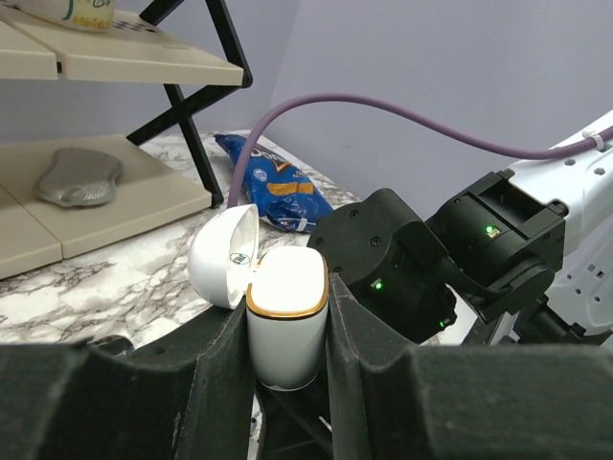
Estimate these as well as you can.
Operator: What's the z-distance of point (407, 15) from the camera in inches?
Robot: Approximately 30 in
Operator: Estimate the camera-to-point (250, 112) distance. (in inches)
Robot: Approximately 39 in
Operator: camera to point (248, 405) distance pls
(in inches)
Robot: Approximately 4 in
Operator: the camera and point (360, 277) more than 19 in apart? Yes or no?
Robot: No
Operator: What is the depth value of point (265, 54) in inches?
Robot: Approximately 36 in
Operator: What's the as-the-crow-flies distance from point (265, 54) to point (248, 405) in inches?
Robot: Approximately 37 in
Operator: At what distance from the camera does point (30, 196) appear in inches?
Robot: Approximately 18 in
